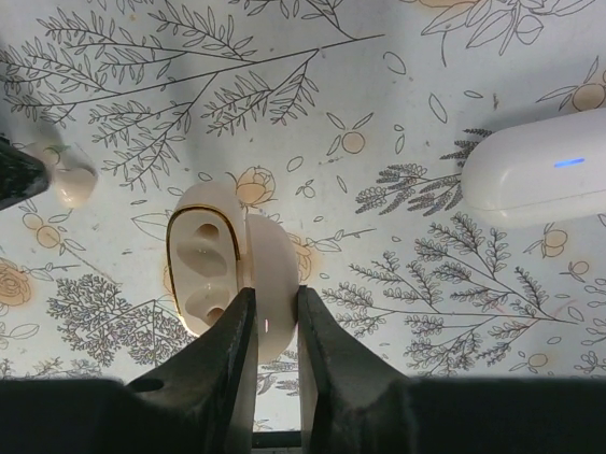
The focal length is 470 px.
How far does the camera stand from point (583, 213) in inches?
7.11

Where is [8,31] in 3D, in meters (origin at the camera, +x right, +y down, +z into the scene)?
(-0.116, -0.077, 0.179)

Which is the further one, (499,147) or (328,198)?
(328,198)

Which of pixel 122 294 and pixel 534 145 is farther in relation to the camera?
pixel 122 294

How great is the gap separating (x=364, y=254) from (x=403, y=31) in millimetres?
94

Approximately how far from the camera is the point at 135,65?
7.19 inches

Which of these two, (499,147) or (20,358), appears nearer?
(499,147)

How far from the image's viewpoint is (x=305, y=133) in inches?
7.57

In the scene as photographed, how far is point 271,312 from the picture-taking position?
0.134m

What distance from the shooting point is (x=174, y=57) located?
18.1 cm

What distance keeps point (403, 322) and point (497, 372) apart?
60 mm

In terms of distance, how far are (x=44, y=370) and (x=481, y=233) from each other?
0.247 meters

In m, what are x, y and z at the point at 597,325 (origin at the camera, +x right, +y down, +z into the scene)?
(0.141, 0.047, 0.227)

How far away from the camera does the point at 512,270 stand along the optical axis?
8.51 inches

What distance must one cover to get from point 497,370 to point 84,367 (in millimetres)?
225

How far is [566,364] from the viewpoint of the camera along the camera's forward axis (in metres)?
0.239

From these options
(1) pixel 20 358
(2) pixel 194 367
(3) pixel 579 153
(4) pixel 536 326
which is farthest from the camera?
(1) pixel 20 358

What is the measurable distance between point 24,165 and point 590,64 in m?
0.214

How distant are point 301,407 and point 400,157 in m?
0.113

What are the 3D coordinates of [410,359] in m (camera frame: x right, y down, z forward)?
(0.055, 0.069, 0.242)

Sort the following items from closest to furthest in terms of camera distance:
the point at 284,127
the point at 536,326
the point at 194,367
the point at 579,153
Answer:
the point at 194,367 < the point at 579,153 < the point at 284,127 < the point at 536,326

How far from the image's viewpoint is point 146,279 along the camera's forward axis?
227 mm

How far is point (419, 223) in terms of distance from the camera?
8.18 inches
